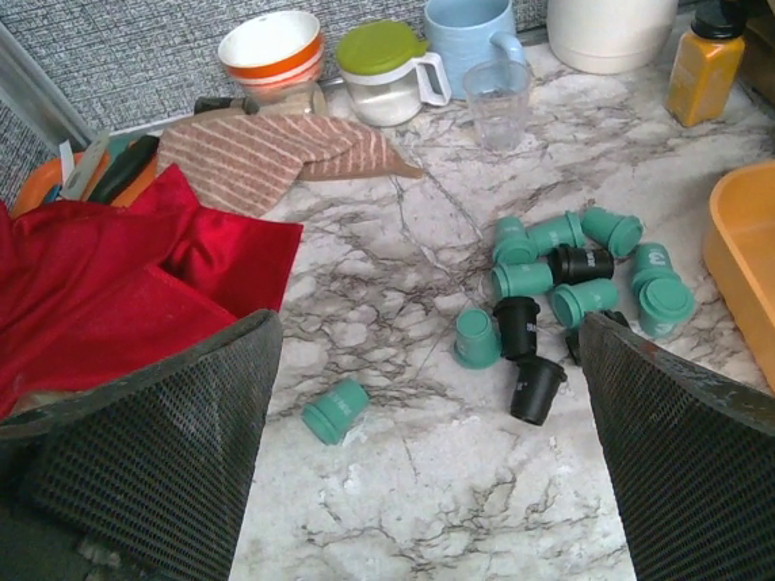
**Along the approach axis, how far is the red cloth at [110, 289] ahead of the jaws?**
0.182 meters

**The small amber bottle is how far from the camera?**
0.452 meters

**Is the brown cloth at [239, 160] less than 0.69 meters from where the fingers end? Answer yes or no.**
Yes

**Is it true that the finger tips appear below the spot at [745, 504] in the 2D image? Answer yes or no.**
No

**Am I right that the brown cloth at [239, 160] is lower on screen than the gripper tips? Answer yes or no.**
No

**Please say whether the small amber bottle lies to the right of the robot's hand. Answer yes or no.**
Yes

